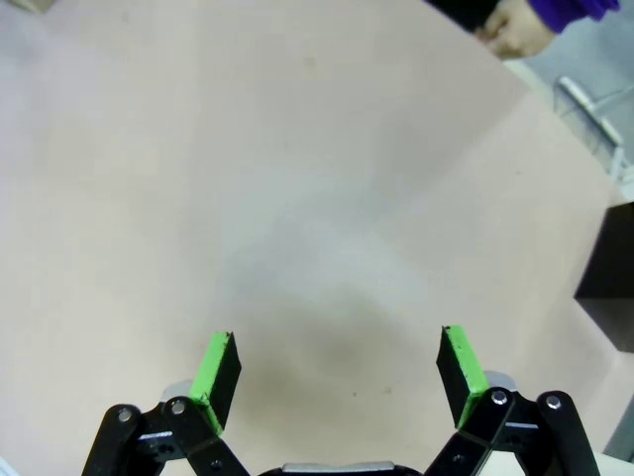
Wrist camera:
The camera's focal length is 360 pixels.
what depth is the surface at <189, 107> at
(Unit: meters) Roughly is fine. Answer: 0.25 m, roughly.
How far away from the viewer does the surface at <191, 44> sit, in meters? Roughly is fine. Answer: Maybe 0.26 m.
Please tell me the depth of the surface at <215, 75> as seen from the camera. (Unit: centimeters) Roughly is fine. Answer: Its depth is about 26 cm.
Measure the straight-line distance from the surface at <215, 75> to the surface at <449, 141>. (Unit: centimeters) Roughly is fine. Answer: Best guess: 20 cm.
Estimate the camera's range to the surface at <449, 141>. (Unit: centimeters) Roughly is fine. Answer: It's 27 cm away.
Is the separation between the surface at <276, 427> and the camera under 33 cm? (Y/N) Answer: Y
